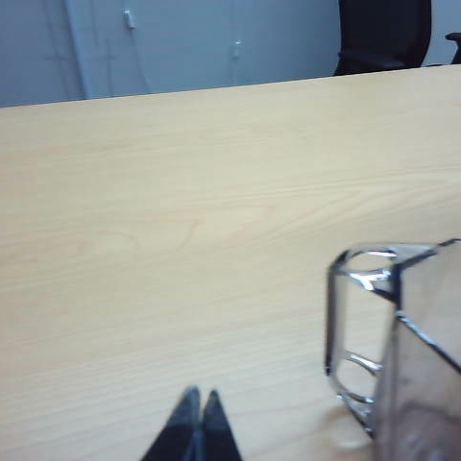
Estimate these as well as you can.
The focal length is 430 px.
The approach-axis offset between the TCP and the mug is 3.1 cm.
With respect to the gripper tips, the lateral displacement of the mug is 7.5 cm to the right.
